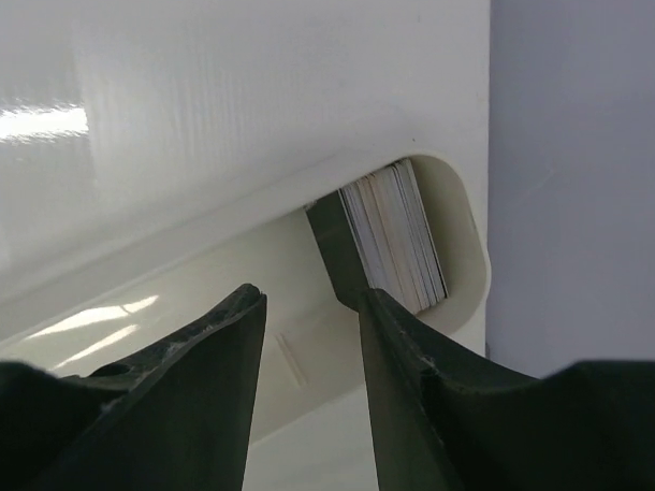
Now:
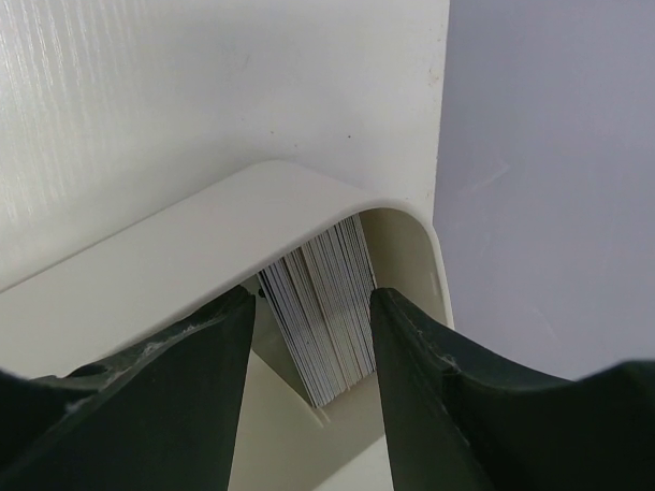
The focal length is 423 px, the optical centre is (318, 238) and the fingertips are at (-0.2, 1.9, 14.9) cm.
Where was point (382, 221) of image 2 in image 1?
[429, 174]
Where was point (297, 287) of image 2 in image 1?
[368, 214]
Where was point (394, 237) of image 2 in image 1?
[438, 188]
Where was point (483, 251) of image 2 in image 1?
[536, 242]
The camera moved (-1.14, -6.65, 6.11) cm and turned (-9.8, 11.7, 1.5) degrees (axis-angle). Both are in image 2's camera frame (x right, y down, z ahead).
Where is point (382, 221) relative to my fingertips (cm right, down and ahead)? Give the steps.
In image 1: (429, 174)
Lens distortion: small
Corrected for the turn = (429, 174) rotated by (9.8, -11.7, -1.5) degrees = (340, 99)
Parallax in y = 99 - 221 = -122 px
Pixels from centre = 99 - 238 = -139 px
Depth = (focal length · move down - pixels from centre · move ahead) / parallax = (423 · (-6.65) - (-139) · 6.11) / (-122) = (-2812.95 - (-849.29)) / (-122) = -1963.66 / (-122) = 16.1 cm
Right of the camera = (x - centre x) · depth / focal length = (382 - 318) · 16.1 / 423 = 2.4 cm
Down from the camera = (y - centre y) · depth / focal length = (221 - 238) · 16.1 / 423 = -0.6 cm
Offset = (right, down, depth) - fingertips = (2.4, -0.6, 16.1) - (-0.2, 1.9, 14.9) = (2.6, -2.5, 1.2) cm
Would the fingertips close on that exact spot? no
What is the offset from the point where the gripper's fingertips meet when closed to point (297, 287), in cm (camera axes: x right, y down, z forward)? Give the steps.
In image 1: (368, 214)
Lens distortion: small
Corrected for the turn = (368, 214) rotated by (9.8, -11.7, -1.5) degrees = (280, 140)
Parallax in y = 140 - 287 = -147 px
Pixels from centre = 140 - 238 = -98 px
Depth = (focal length · move down - pixels from centre · move ahead) / parallax = (423 · (-6.65) - (-98) · 6.11) / (-147) = (-2812.95 - (-598.78)) / (-147) = -2214.17 / (-147) = 15.1 cm
Right of the camera = (x - centre x) · depth / focal length = (297 - 318) · 15.1 / 423 = -0.7 cm
Down from the camera = (y - centre y) · depth / focal length = (287 - 238) · 15.1 / 423 = 1.7 cm
Offset = (right, down, depth) - fingertips = (-0.7, 1.7, 15.1) - (-0.2, 1.9, 14.9) = (-0.5, -0.2, 0.2) cm
Would the fingertips close on that exact spot? yes
